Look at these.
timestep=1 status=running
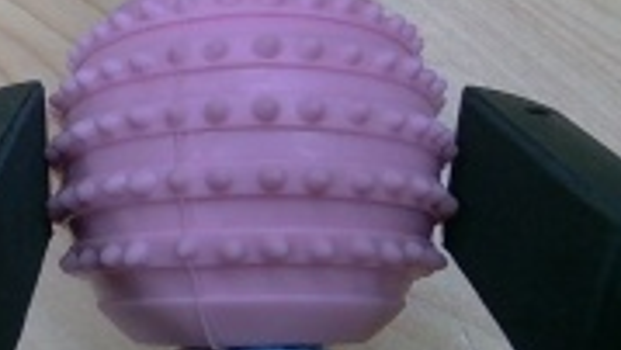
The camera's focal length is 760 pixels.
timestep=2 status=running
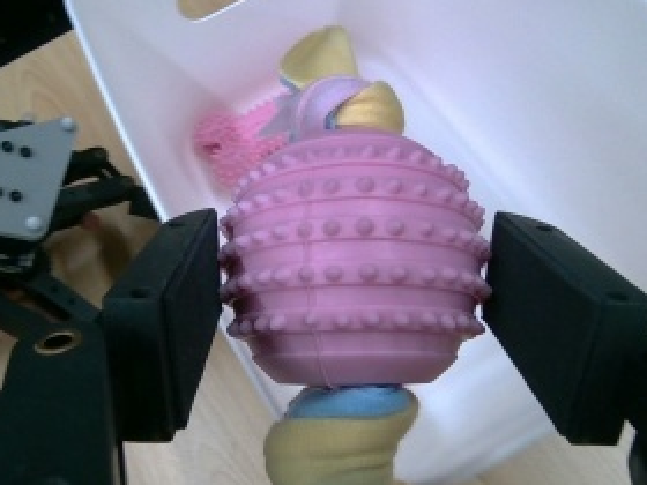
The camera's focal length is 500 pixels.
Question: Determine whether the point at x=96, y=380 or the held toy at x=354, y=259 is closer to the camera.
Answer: point at x=96, y=380

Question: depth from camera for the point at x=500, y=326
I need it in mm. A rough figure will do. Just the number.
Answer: 99

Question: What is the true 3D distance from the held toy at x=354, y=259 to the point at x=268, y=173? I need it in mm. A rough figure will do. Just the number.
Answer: 25

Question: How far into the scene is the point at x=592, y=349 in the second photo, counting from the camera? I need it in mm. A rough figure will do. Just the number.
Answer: 73

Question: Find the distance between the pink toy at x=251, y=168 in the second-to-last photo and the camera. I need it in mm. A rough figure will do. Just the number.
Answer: 82

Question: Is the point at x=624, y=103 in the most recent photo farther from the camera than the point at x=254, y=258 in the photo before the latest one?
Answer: Yes

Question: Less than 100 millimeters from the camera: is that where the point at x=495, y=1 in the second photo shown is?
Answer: No

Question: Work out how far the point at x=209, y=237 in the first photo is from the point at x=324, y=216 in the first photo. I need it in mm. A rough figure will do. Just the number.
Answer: 13

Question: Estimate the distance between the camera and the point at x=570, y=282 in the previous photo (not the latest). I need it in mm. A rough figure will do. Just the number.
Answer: 83

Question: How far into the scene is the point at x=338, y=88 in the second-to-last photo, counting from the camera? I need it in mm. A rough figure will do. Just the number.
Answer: 88

